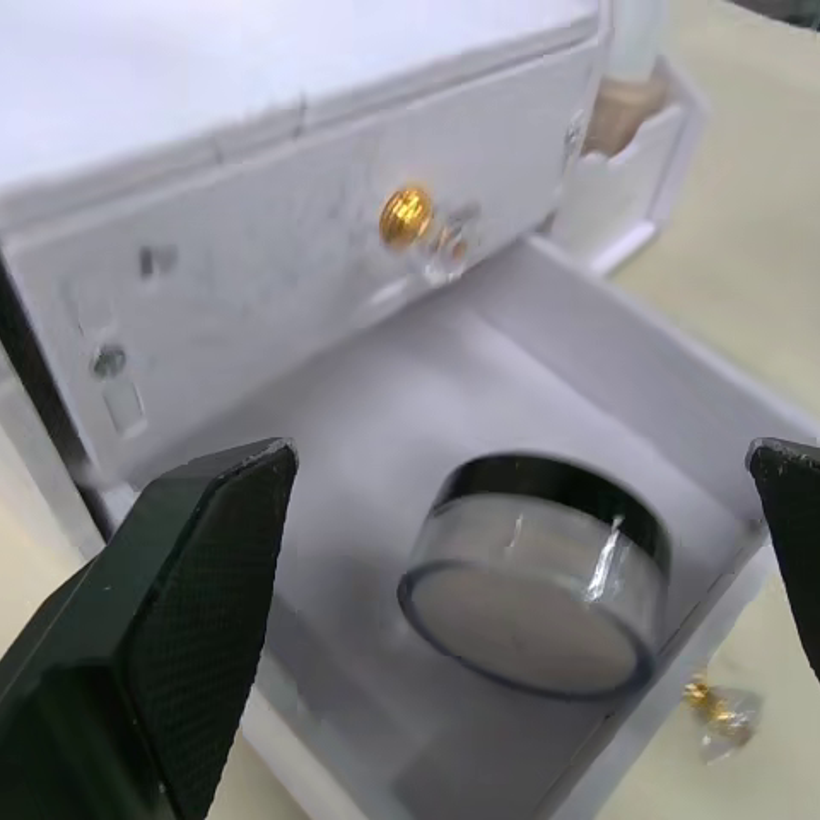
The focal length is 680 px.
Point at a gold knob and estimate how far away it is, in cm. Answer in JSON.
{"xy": [410, 212], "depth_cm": 15.2}
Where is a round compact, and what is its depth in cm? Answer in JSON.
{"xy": [535, 579], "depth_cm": 12.6}
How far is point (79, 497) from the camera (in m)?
0.13
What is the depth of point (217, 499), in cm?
7.3
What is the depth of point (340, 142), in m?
0.13
